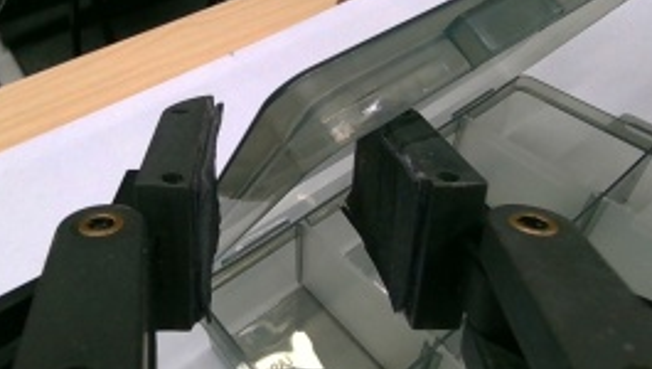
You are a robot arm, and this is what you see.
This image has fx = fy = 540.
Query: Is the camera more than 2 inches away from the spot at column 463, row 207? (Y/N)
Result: Y.
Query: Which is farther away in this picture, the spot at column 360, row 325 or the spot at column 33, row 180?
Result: Between the spot at column 360, row 325 and the spot at column 33, row 180, the more distant from the lens is the spot at column 33, row 180.
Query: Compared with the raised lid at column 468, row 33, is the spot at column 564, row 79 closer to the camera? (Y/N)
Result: N.
